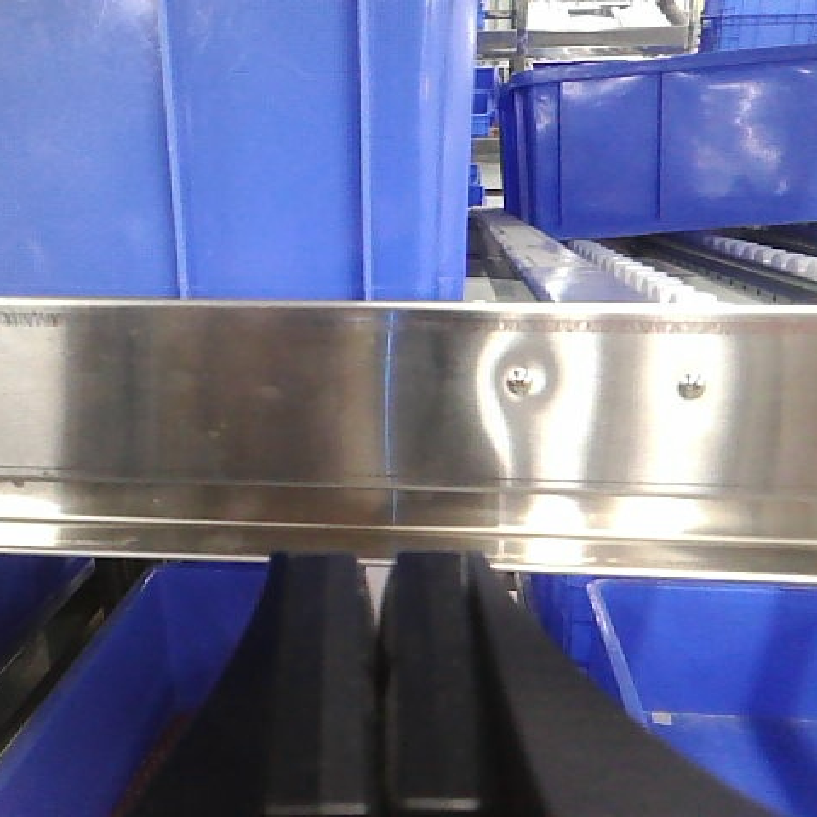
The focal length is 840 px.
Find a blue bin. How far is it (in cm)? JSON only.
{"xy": [770, 135], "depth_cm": 83.9}
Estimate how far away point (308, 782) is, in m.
0.069
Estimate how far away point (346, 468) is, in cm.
30.7
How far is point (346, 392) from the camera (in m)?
0.298
